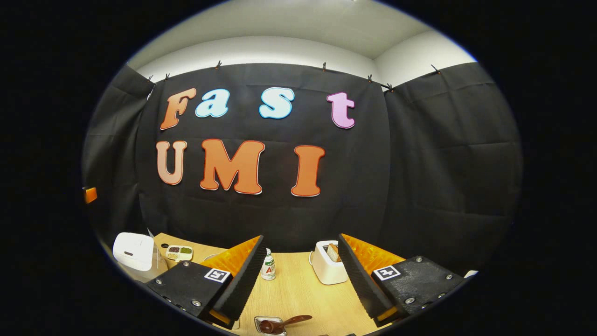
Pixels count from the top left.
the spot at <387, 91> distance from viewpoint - 93 centimetres
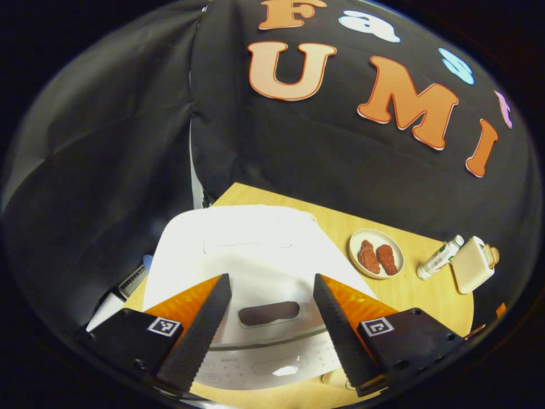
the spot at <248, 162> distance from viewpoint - 78 centimetres
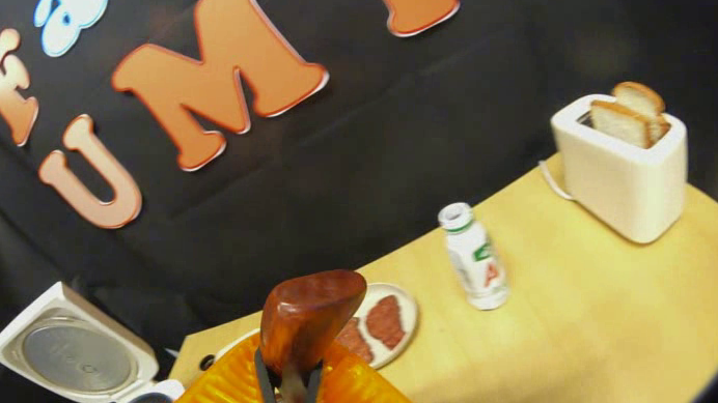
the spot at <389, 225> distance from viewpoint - 75 centimetres
